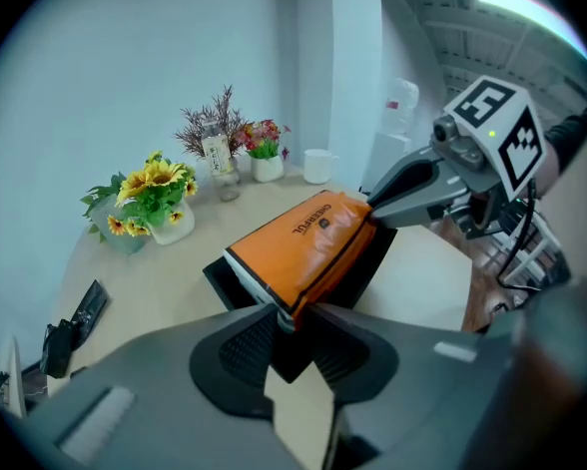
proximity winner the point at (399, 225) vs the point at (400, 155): point at (399, 225)
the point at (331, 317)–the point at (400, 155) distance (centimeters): 144.4
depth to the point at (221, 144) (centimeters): 30.1
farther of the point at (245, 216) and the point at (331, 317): point at (245, 216)
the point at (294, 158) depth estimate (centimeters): 98.4
